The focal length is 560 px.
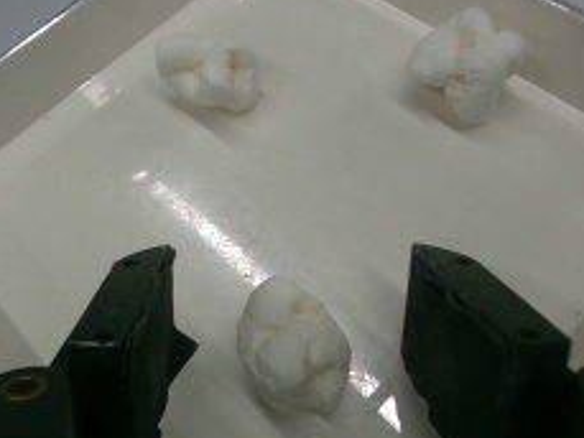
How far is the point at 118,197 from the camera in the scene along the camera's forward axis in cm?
13.7

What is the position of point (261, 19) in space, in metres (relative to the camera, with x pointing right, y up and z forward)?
(-0.009, 0.057, 0.163)

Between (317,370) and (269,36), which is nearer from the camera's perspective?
(317,370)

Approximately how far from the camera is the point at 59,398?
0.059 meters

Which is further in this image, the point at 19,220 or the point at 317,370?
the point at 19,220

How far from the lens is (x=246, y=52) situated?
0.136m

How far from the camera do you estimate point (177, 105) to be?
0.492 ft

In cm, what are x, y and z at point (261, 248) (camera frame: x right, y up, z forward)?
(-0.7, -0.7, 12.7)

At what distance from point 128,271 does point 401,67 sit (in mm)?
96

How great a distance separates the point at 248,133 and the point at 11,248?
66mm

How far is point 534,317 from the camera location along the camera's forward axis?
0.072 meters

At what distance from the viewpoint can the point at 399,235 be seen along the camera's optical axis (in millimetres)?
126

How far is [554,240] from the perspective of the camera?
122 mm

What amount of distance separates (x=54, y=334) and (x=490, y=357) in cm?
9.3

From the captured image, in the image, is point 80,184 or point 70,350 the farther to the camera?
point 80,184

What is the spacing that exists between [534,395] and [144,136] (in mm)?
112

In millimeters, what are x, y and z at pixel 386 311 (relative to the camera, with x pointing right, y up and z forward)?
(19, -20, 117)

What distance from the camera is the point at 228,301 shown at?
121mm

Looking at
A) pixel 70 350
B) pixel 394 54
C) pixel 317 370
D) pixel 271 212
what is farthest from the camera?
pixel 394 54

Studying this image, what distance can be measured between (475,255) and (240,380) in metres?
0.056

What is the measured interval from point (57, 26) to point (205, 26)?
42 millimetres

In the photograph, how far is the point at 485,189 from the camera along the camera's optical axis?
129mm

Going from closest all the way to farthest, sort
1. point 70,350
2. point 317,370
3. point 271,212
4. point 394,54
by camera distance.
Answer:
1. point 70,350
2. point 317,370
3. point 271,212
4. point 394,54
